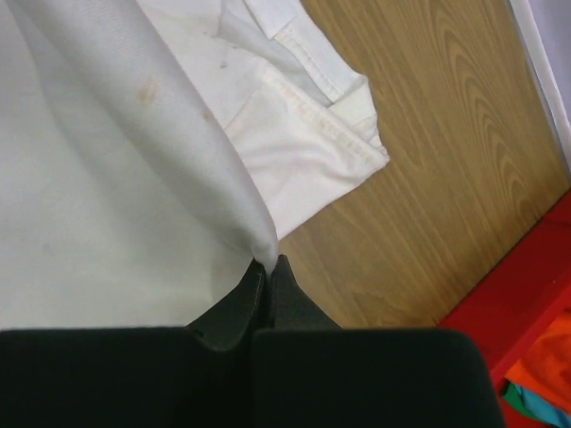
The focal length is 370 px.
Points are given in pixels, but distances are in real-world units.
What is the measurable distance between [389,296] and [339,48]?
0.652ft

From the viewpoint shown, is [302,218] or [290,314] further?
[302,218]

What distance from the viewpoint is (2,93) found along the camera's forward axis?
0.162 meters

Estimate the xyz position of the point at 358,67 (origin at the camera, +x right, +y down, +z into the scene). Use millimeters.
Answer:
(53, -105, 265)

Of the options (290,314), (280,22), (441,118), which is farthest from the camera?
(441,118)

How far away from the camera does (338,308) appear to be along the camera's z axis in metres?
0.296

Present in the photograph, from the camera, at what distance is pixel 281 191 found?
254mm

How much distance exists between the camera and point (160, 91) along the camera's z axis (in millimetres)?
106

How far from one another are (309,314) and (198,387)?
4.6cm

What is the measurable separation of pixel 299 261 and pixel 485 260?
18.8 cm

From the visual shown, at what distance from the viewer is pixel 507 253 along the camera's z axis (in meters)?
0.351

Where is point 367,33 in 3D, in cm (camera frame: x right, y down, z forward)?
(5.8, -12.9, 26.3)

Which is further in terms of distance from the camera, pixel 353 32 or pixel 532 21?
pixel 532 21

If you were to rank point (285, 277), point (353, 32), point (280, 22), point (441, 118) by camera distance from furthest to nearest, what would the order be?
point (441, 118)
point (353, 32)
point (280, 22)
point (285, 277)

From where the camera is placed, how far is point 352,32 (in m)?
0.259

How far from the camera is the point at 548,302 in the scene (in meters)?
0.268

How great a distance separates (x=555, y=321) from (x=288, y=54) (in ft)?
0.923

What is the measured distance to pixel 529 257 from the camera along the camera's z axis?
1.065 feet

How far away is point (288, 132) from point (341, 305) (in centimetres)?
14.3

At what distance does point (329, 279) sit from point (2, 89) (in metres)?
0.229

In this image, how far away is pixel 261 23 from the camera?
9.01 inches

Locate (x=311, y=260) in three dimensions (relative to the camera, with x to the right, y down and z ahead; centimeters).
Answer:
(2.0, 3.5, 28.0)

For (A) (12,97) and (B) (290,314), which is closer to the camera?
(B) (290,314)
